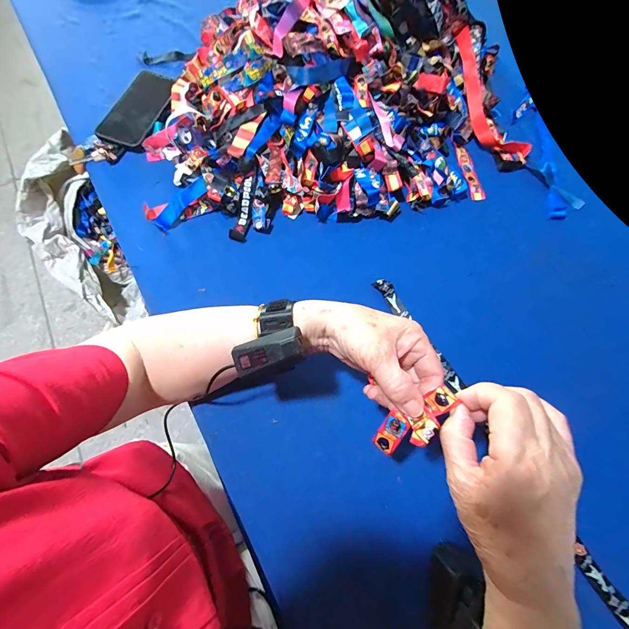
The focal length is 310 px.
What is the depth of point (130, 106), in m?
0.52
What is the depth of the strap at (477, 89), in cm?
53.1
